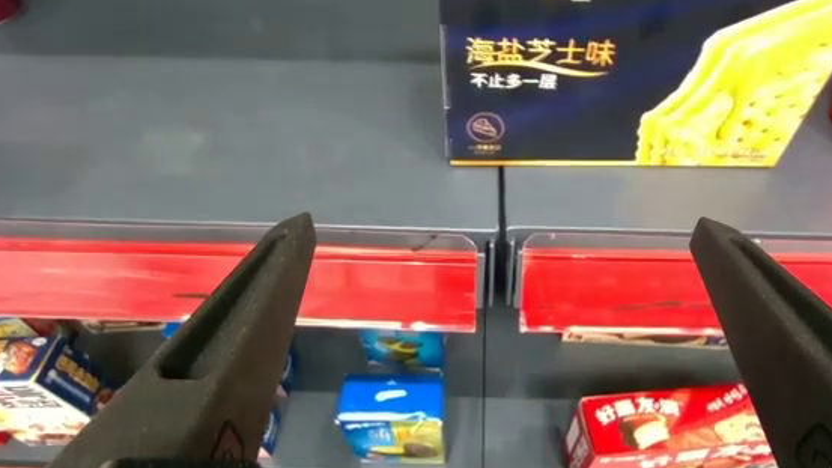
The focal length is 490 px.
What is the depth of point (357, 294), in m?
0.228
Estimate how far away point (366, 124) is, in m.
0.274
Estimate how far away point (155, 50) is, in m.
0.332
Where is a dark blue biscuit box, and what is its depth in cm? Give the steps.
Position in the image: (391, 404)
Endpoints: (337, 418), (443, 418)
Span in the image = 443 - 337 = 106 px
Physical span ≈ 9.5 cm
Depth = focal length × physical span / span in the image = 490 × 9.5 / 106 = 43.9 cm
